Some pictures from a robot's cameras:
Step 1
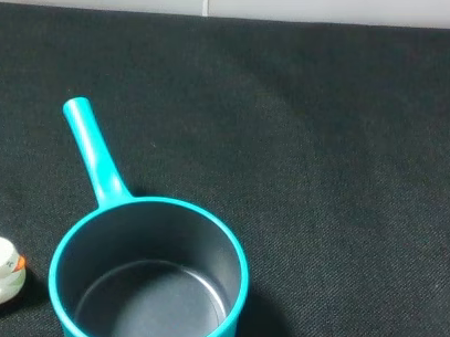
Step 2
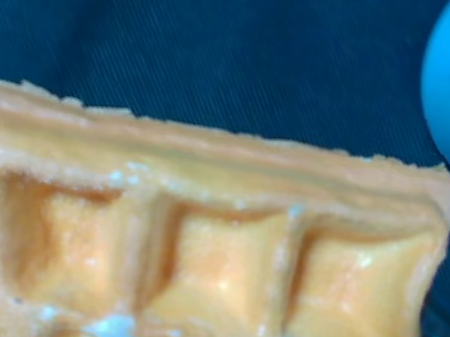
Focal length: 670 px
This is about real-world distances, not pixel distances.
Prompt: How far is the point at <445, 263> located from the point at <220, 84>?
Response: Approximately 0.120 metres

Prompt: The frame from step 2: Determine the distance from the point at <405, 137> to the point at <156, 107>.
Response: Approximately 0.102 metres

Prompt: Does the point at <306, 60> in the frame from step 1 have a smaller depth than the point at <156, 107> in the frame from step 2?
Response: No

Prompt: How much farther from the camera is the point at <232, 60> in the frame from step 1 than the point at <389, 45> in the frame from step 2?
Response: 0.341 metres

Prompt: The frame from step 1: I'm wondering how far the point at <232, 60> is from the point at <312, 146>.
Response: Approximately 0.126 metres

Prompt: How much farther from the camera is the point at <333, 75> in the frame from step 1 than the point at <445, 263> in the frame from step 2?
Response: 0.321 metres

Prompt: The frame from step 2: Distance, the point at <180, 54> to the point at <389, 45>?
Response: Approximately 0.084 metres

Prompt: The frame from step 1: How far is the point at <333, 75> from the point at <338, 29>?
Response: Approximately 0.074 metres

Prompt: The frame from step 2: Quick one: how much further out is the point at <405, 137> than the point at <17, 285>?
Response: Approximately 0.189 metres

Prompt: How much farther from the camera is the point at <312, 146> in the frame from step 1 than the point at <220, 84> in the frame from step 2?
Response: 0.272 metres

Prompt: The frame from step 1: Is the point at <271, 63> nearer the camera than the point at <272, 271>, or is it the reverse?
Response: The point at <272, 271>

